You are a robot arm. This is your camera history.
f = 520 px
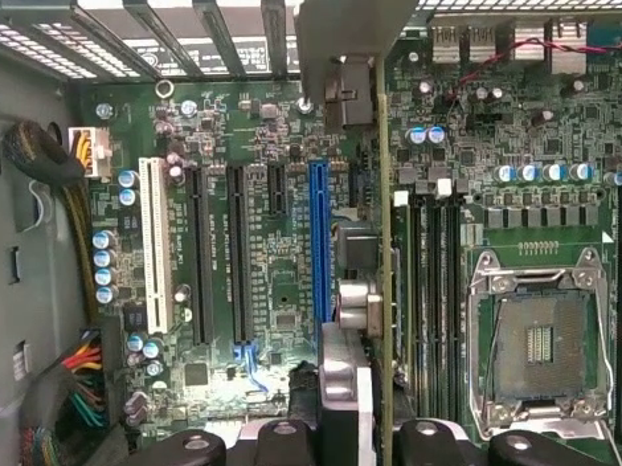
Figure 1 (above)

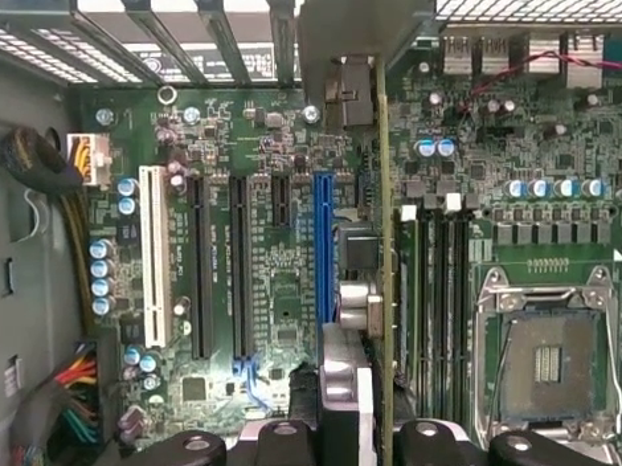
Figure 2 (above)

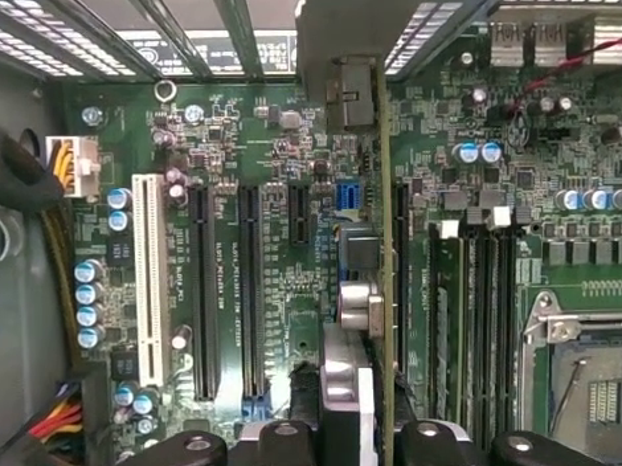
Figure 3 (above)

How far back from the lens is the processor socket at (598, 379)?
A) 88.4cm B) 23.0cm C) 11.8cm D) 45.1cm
B)
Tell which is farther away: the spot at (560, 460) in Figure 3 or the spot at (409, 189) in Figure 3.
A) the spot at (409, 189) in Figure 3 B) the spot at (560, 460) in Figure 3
A)
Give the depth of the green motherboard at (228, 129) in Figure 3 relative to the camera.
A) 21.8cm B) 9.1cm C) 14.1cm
A)
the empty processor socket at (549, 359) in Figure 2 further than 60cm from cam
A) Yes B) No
B)
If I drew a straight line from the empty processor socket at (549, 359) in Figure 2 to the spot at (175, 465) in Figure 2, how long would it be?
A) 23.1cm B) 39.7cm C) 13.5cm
A)
